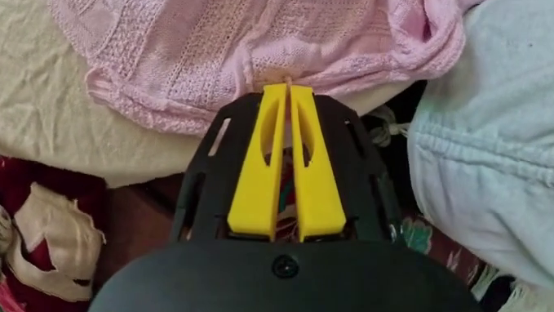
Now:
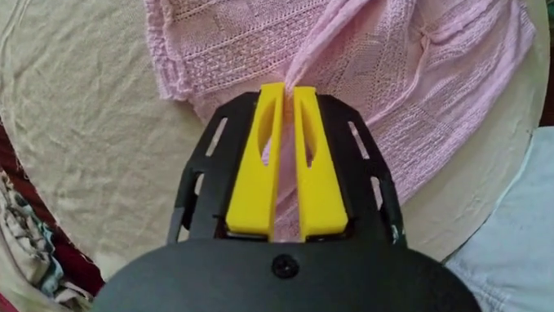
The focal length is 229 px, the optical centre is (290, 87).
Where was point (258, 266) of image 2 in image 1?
on the gripper
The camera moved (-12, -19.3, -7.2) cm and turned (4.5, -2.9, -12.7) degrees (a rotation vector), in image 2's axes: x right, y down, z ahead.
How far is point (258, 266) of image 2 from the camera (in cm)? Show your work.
Match in image 1: it moves with the camera, so can't triangulate
Depth ≈ 4.5 cm
